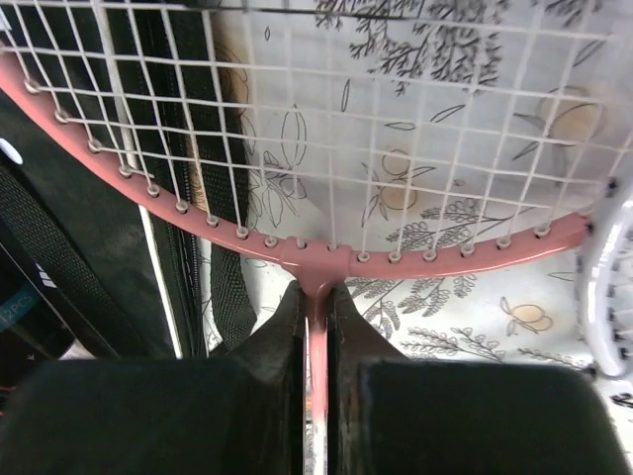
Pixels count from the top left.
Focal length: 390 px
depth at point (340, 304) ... 4.6 inches
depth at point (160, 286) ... 7.0 inches
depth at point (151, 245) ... 6.3 inches
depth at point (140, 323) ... 8.6 inches
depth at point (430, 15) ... 3.4 inches
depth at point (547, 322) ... 5.0 inches
